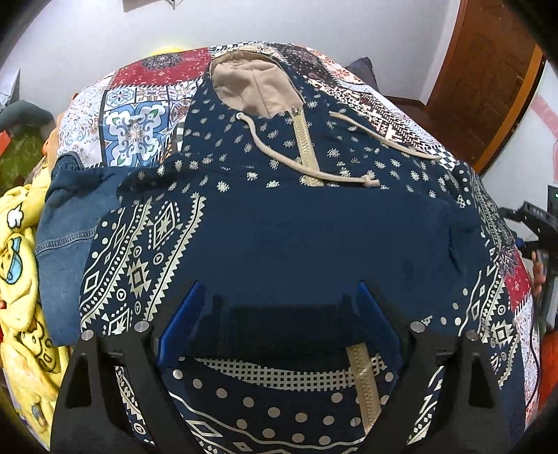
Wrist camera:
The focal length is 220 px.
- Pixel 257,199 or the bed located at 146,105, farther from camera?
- The bed located at 146,105.
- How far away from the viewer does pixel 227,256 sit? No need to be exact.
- 15 cm.
